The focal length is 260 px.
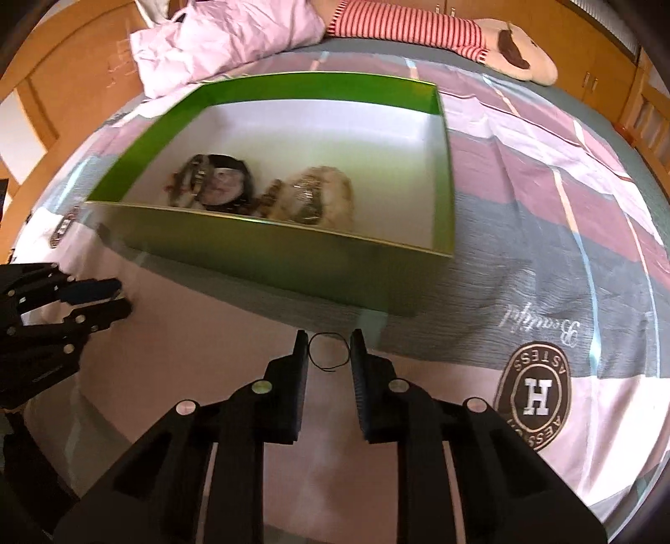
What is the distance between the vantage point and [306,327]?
15.5cm

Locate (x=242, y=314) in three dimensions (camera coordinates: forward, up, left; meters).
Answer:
(0.162, -0.027, 0.058)

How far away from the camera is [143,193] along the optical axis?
20.6 cm

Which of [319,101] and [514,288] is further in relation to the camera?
[319,101]

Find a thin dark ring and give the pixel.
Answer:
(329, 350)

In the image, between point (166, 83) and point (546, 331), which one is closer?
point (546, 331)

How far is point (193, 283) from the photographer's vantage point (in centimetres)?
17.4

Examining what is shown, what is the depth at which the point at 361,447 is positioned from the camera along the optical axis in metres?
0.12

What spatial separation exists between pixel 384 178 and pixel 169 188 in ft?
0.73

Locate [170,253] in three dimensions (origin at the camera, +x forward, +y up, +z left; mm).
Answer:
(172, 16, 124)

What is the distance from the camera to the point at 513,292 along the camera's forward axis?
0.15 m

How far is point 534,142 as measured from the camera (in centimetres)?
25.8

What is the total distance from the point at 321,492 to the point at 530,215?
276 millimetres

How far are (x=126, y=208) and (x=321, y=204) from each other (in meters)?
0.13

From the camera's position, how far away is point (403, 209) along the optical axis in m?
0.20

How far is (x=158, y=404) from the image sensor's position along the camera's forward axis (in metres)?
0.13

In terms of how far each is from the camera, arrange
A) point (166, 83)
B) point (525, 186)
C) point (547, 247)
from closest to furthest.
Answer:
point (547, 247), point (525, 186), point (166, 83)

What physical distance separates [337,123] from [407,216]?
140mm
